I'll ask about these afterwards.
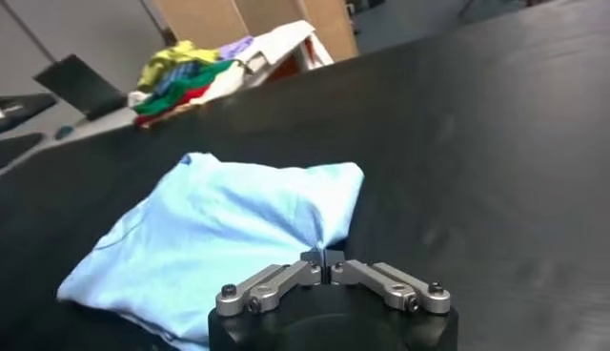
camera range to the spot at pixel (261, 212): 25.9 cm
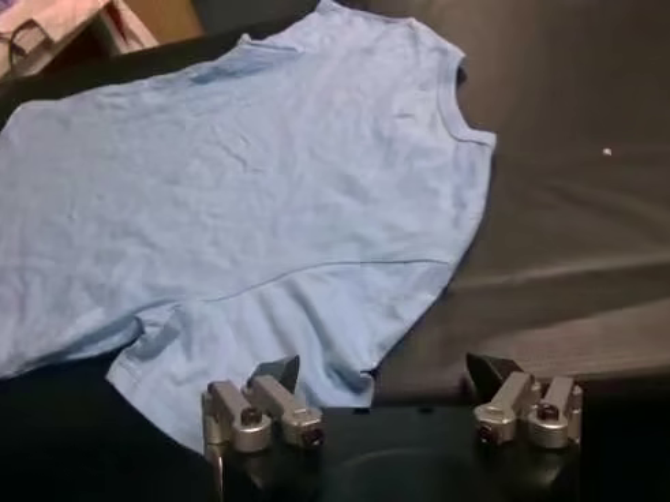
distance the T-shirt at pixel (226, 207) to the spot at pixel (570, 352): 27.3 cm
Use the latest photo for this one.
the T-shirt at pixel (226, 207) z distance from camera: 37.3 cm
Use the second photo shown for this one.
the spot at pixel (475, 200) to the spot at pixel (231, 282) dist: 18.0 cm
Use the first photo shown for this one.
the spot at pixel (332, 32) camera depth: 248.4 cm
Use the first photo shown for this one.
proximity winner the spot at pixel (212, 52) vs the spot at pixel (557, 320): the spot at pixel (557, 320)
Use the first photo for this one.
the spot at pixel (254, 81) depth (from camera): 91.1 cm
